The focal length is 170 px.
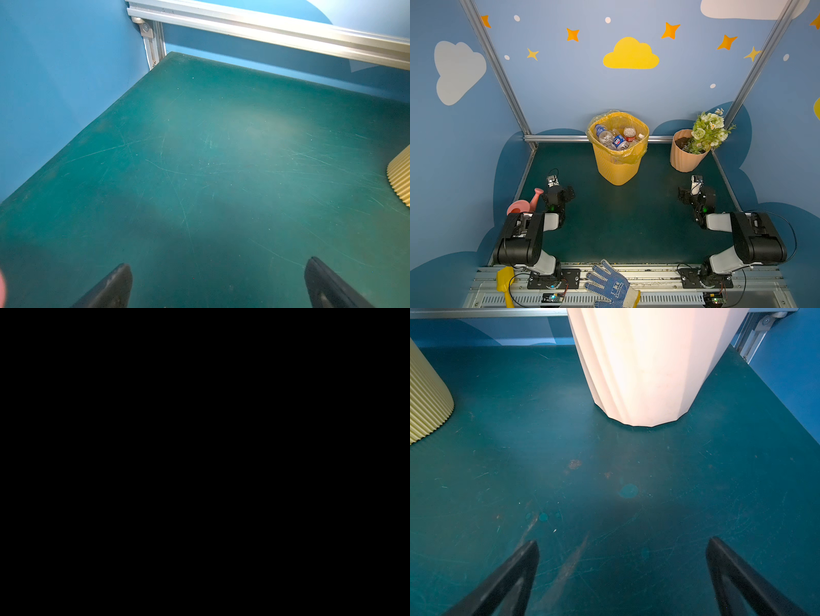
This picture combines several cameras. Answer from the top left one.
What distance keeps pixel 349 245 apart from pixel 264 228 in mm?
84

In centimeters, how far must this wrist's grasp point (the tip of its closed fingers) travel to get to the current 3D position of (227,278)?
6.4

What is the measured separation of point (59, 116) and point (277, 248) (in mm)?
309

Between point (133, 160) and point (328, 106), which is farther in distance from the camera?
point (328, 106)

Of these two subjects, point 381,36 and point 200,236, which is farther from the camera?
point 381,36

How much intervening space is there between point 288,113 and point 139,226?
26.4 centimetres

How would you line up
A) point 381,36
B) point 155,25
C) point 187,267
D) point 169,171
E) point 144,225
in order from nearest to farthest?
point 187,267, point 144,225, point 169,171, point 381,36, point 155,25

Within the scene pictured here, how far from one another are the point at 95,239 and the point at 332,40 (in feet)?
1.299

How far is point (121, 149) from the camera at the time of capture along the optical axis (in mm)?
223

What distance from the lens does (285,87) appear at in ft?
1.089

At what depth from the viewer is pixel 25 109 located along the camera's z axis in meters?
0.215

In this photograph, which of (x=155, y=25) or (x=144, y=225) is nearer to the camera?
(x=144, y=225)

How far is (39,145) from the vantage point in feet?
0.758

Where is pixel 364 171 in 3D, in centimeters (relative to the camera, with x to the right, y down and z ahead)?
(20.8, 2.2, 21.1)

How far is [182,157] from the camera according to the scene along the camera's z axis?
0.714ft

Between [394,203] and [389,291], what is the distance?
98mm

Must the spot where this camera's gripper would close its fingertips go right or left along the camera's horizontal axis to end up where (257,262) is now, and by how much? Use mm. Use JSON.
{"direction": "right", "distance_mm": 42}

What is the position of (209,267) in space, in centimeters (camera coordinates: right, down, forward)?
(0.4, 9.2, 14.3)

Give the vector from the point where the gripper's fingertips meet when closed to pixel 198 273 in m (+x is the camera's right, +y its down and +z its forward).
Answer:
(-0.010, 0.036, 0.051)

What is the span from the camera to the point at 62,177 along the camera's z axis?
0.644ft

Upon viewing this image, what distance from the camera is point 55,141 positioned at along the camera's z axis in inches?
9.78

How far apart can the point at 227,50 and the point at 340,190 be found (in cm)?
31.3

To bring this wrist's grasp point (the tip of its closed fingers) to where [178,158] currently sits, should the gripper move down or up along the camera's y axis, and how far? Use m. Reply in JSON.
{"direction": "up", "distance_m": 0.052}

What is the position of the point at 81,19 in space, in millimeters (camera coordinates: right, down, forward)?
(-166, -169, 262)

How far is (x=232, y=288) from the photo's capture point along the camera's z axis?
5.24 inches

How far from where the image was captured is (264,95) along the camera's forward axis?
0.311 m

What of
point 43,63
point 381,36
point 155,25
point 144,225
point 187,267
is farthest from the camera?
point 155,25
